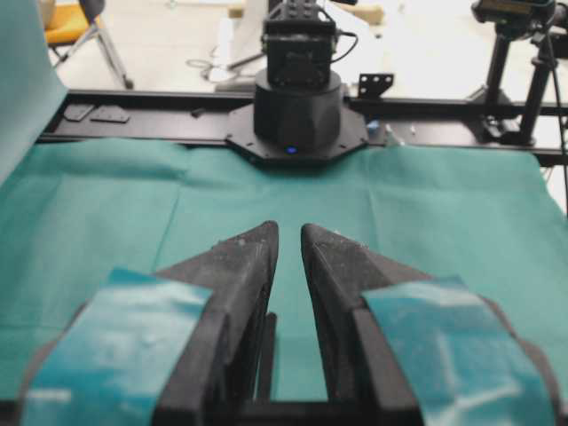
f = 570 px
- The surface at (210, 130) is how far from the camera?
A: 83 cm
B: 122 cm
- A
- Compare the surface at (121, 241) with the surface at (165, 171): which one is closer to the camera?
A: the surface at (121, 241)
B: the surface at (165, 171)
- A
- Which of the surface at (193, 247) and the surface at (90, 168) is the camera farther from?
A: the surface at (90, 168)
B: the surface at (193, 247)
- A
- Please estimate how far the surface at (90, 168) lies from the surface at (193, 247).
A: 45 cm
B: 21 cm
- B
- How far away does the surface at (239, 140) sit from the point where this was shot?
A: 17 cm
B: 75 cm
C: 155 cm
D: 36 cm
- B
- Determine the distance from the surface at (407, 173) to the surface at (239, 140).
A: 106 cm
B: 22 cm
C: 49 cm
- B
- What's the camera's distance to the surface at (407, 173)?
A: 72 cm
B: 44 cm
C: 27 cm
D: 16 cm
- A
